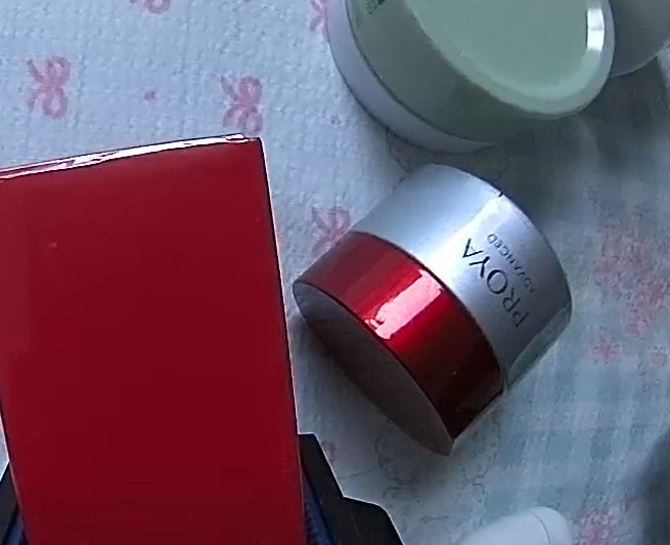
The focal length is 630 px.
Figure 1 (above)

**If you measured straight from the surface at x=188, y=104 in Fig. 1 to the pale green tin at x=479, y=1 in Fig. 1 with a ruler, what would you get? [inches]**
I'd say 3.0 inches.

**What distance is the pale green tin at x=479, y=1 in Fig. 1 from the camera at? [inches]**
Close to 5.3 inches.

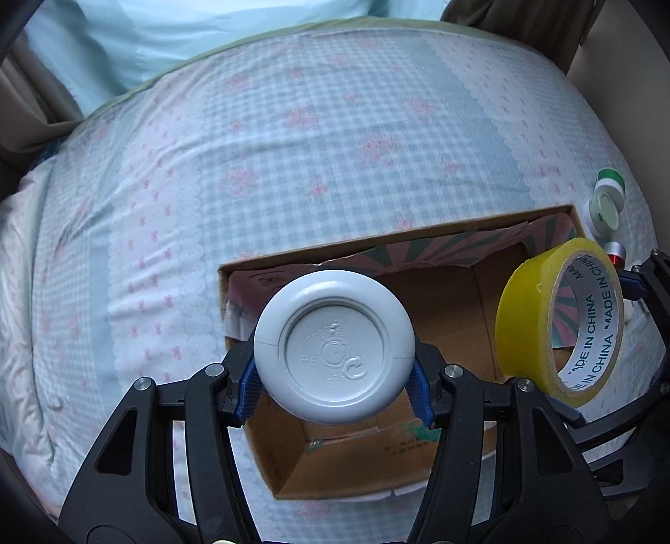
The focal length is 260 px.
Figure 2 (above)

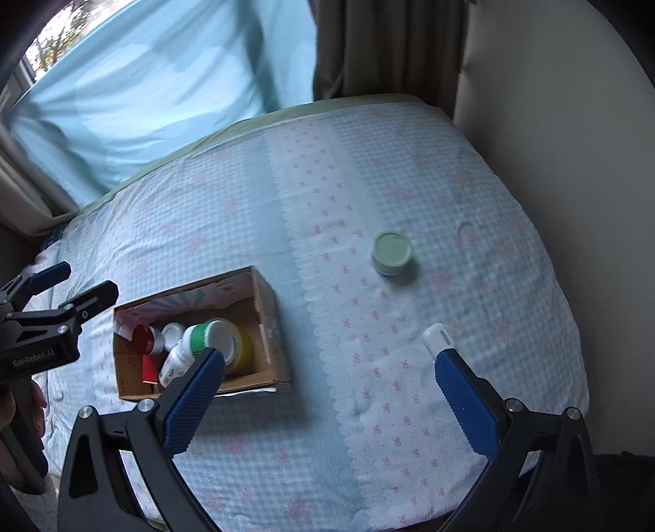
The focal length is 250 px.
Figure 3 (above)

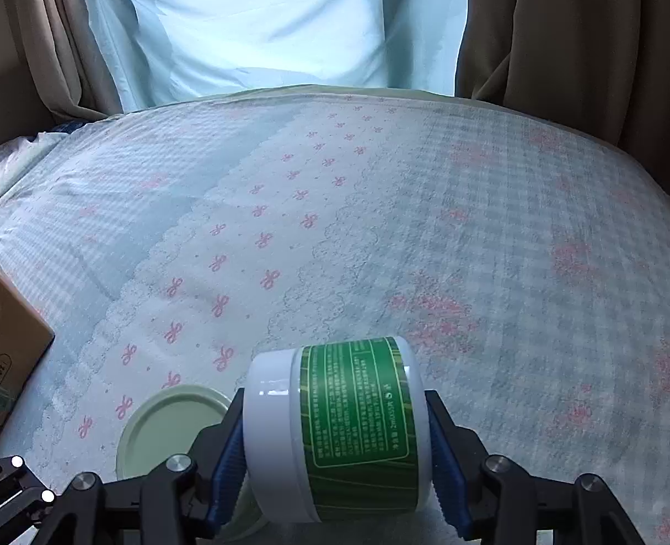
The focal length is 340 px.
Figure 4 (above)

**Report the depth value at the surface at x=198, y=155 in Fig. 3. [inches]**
Estimated at 23.2 inches.

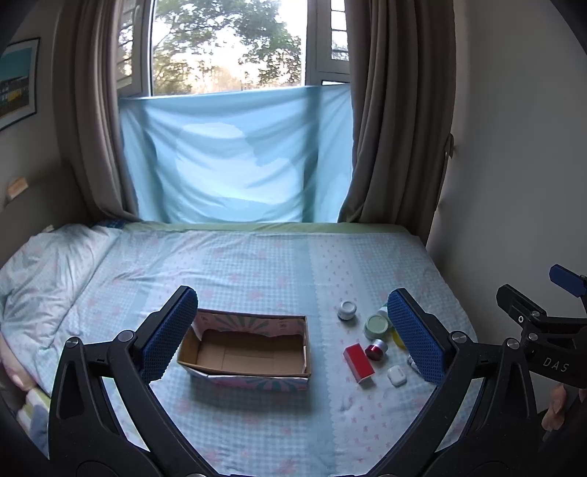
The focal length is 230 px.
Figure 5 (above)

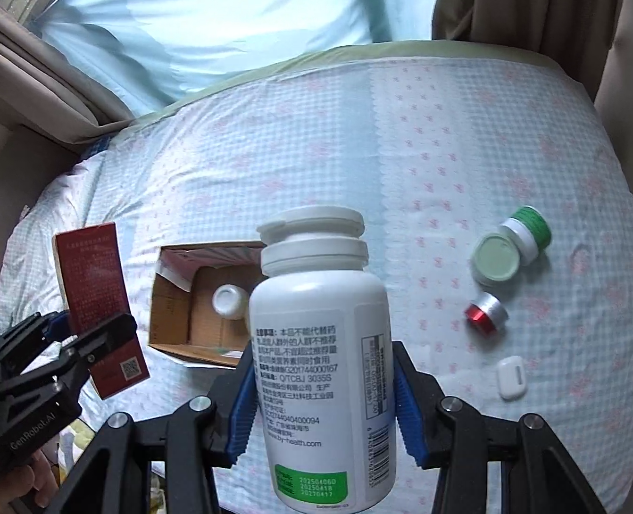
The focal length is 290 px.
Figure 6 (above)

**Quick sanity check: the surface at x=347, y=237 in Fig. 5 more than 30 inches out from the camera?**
Yes.

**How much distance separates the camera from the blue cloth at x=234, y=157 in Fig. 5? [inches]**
About 43.7 inches from the camera.

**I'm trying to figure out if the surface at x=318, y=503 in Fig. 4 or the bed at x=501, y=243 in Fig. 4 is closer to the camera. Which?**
The surface at x=318, y=503 in Fig. 4, by the look of it.

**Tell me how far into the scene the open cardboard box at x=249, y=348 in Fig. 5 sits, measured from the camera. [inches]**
Maybe 21.7 inches.

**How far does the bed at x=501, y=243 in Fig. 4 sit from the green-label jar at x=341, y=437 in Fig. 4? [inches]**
Around 7.5 inches.

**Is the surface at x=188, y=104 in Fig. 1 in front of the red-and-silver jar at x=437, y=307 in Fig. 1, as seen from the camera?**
No.

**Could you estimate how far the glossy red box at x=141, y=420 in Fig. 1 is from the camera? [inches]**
3.1 inches.

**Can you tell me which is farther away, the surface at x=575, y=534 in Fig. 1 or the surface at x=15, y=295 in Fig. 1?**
That would be the surface at x=575, y=534 in Fig. 1.

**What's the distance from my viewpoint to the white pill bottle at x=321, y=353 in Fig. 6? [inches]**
Depth: 3.1 inches.

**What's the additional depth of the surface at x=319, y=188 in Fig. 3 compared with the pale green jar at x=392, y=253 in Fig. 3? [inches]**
My estimate is 4.0 inches.

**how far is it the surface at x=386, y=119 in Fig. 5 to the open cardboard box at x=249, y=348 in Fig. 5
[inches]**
Somewhere around 37.1 inches.

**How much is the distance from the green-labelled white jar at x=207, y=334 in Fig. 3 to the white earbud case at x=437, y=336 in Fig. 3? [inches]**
roughly 13.6 inches

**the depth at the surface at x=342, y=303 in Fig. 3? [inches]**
Its depth is about 16.5 inches.

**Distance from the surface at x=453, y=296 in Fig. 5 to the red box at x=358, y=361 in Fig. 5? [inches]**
About 18.6 inches.

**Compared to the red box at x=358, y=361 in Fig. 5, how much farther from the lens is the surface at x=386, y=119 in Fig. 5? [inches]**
Just about 11.7 inches.

